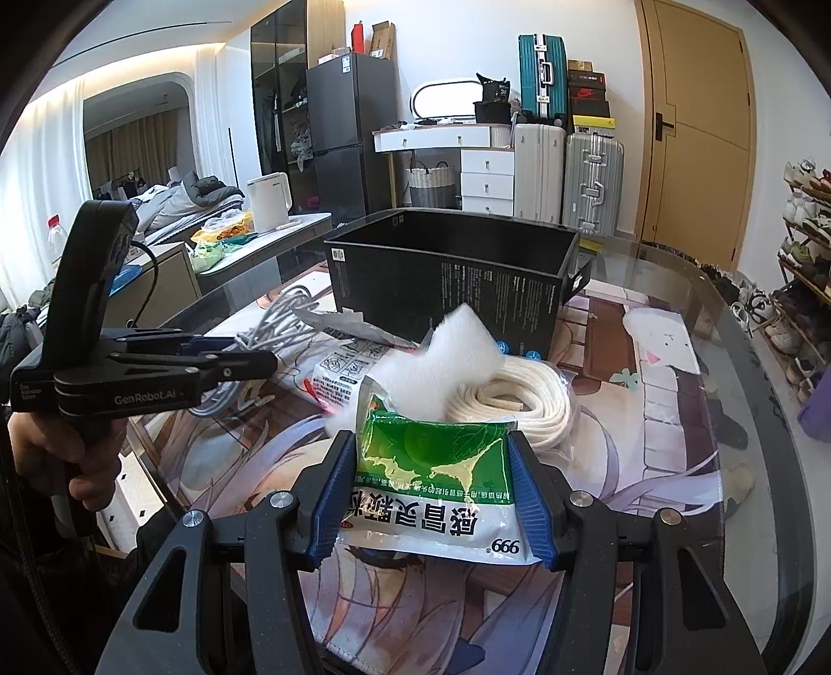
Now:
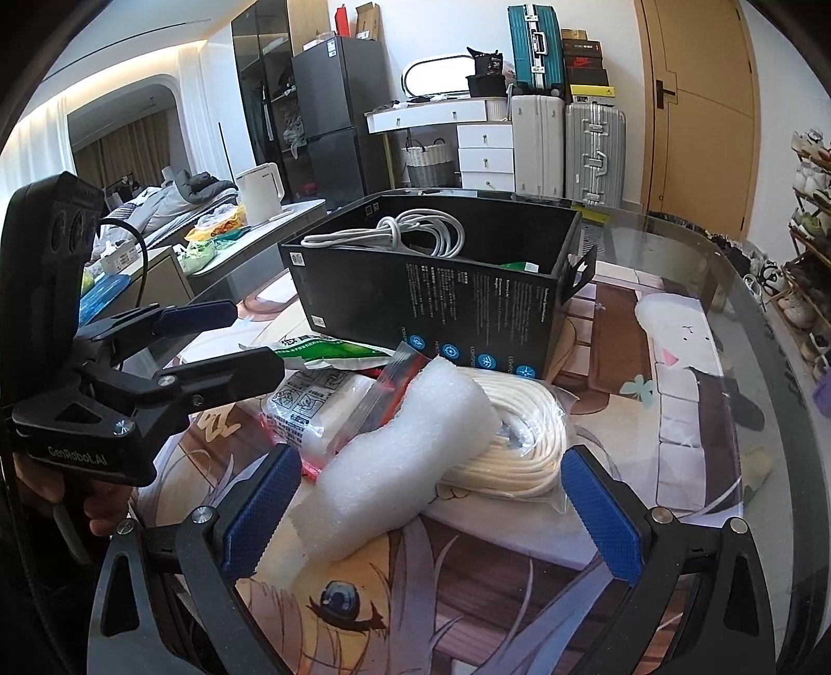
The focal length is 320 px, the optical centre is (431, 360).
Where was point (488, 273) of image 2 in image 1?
[509, 272]
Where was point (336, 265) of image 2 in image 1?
[373, 262]
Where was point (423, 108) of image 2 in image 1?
[429, 130]
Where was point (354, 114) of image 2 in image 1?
[362, 131]
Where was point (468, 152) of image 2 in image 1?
[470, 176]
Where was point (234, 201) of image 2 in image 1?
[240, 208]
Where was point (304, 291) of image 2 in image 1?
[339, 284]
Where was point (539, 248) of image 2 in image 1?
[542, 263]
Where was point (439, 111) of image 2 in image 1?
[445, 134]
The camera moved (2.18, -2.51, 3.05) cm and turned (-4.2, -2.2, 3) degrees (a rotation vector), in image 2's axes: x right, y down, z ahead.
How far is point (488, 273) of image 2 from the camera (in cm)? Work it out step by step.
Same point in image 1: (509, 272)
Lens distortion: small
With the camera's turn undone = (509, 272) rotated by (4.2, 2.2, -3) degrees = (519, 241)
Shift in y = 241 − 273 = -32 px
Pixels from centre = 241 − 360 = -119 px
Depth = (focal length × move down − pixels from centre × move ahead) / shift = (320 × (-2.51) − (-119) × 3.05) / (-32) = (-803.2 − (-362.95)) / (-32) = -440.25 / (-32) = 13.8 cm
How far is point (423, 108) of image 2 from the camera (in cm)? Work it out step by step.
Same point in image 1: (429, 130)
Lens distortion: too large to triangulate
Estimated depth ≈ 150.6 cm
